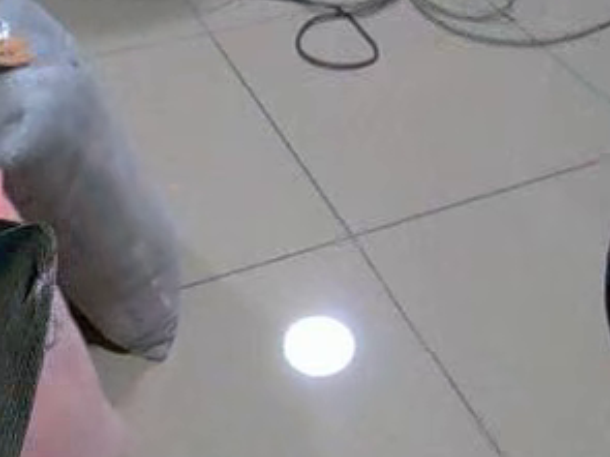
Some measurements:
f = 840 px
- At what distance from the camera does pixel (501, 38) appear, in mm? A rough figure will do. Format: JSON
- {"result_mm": 1481}
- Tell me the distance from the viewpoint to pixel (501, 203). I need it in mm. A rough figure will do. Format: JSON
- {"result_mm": 1180}
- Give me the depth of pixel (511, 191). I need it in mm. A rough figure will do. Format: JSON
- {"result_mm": 1199}
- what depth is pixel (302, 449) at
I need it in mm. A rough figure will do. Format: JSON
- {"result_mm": 902}
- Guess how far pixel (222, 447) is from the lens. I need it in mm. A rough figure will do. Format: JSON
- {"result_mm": 898}
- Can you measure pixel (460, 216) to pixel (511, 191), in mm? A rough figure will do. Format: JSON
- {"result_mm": 98}
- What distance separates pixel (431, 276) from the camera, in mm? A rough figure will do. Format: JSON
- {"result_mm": 1078}
